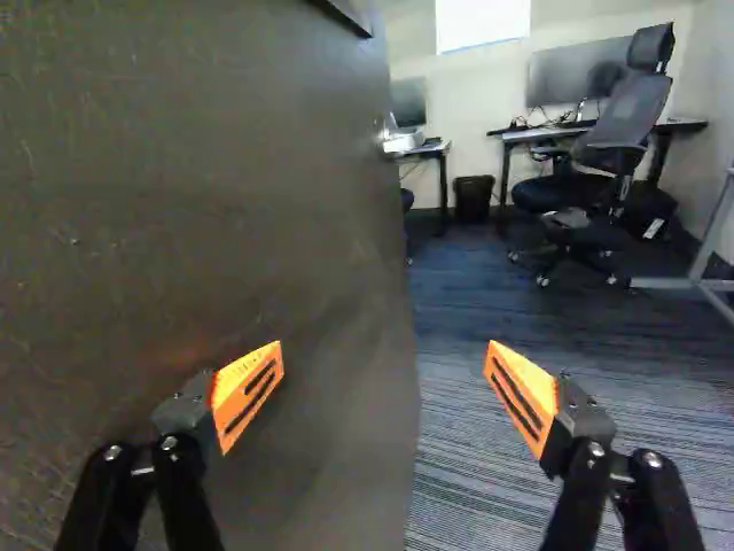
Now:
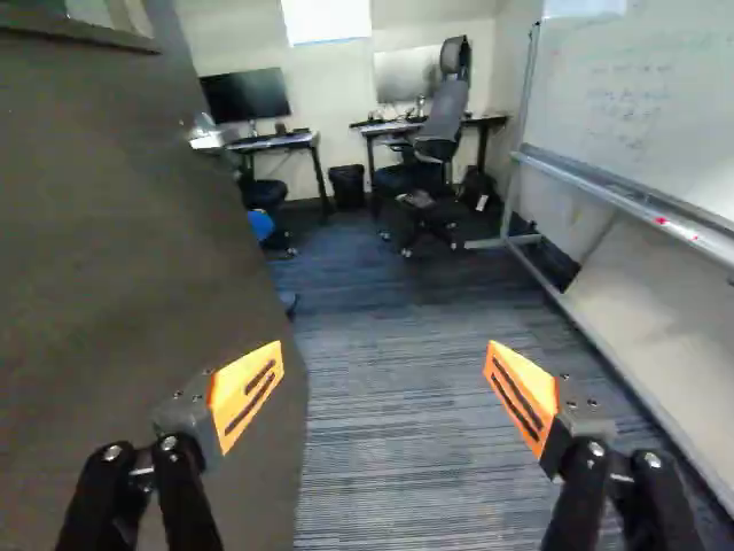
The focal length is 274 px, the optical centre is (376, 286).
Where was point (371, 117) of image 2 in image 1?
[513, 123]
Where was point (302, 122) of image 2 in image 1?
[434, 131]
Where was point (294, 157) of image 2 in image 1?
[421, 166]
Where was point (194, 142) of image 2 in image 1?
[386, 145]
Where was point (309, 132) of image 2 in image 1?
[440, 141]
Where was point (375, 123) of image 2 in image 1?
[518, 130]
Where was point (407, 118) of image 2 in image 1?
[559, 124]
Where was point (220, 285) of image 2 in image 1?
[380, 309]
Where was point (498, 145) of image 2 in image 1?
[682, 157]
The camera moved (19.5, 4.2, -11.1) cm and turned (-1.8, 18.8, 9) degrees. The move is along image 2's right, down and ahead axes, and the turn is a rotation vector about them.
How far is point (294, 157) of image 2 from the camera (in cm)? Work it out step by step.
In image 1: (421, 166)
Lens distortion: small
Without the rotation = (421, 166) rotated by (1.8, -18.8, -9) degrees = (310, 156)
Parallax in x = 310 - 294 = 16 px
Pixels from centre = 310 - 376 = -66 px
Depth = (focal length × move right - pixels from centre × move ahead) / parallax = (274 × 19.5 - (-66) × (-11.1)) / 16 = (5343 - 732.6) / 16 = 4610.4 / 16 = 288.1 cm
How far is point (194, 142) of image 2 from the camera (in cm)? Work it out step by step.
In image 1: (386, 145)
Lens distortion: small
Without the rotation = (386, 145) rotated by (1.8, -18.8, -9) degrees = (268, 133)
Parallax in x = 268 - 194 = 74 px
Pixels from centre = 268 - 376 = -108 px
Depth = (focal length × move right - pixels from centre × move ahead) / parallax = (274 × 19.5 - (-108) × (-11.1)) / 74 = (5343 - 1198.8) / 74 = 4144.2 / 74 = 56.0 cm
